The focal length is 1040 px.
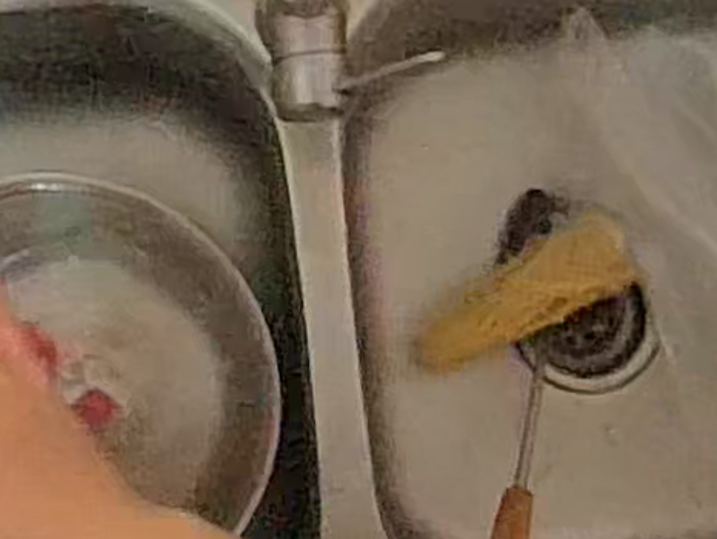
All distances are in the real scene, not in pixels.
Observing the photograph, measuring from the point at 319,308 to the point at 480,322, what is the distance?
15.4 centimetres

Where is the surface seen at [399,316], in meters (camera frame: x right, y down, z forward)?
(0.028, 0.034, 0.730)

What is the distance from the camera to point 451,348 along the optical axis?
687 millimetres

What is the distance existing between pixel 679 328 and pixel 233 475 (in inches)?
12.46

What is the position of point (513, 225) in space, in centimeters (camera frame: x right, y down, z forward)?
(10.7, -2.8, 74.6)

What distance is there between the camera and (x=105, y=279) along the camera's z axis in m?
0.69

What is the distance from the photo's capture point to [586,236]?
0.70 meters

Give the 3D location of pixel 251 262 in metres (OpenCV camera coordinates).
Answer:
(-0.075, -0.003, 0.730)

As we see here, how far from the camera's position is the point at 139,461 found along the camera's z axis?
692 millimetres

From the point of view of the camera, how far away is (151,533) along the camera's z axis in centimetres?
39.3

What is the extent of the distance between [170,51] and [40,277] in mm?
173

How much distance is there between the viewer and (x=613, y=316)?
75.6cm

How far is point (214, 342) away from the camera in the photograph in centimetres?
68.7

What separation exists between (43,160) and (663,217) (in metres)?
0.42

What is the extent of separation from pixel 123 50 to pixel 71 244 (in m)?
0.14

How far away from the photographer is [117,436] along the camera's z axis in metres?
0.69

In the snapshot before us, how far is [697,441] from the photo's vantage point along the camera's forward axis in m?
0.72
